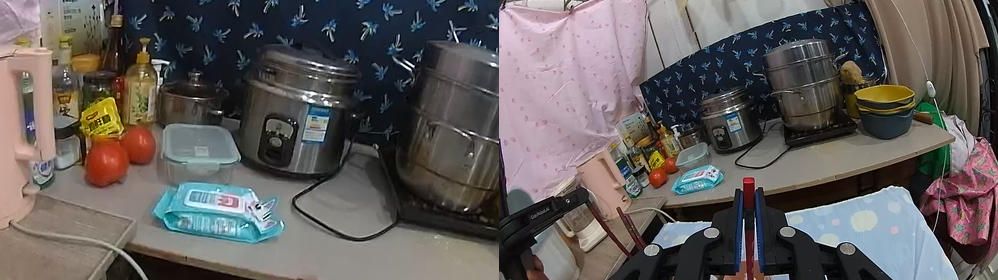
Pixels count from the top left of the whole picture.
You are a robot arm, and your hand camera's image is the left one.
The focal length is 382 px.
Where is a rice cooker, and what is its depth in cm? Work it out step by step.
Location: (297, 115)
Edges: (285, 176), (308, 50)
Size in pixels = √((308 - 285)² + (176 - 50)²) = 128 px
Real size ≈ 26.3 cm
Depth = focal length × real size / size in pixels = 382 × 26.3 / 128 = 78.5 cm
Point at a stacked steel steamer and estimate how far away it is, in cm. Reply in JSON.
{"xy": [471, 127], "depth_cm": 65.7}
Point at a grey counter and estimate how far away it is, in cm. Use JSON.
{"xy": [430, 277], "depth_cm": 60.4}
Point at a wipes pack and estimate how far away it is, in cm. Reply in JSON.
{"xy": [216, 211], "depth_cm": 56.8}
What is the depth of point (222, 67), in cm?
101.3
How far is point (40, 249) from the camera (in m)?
0.407
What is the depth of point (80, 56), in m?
0.797
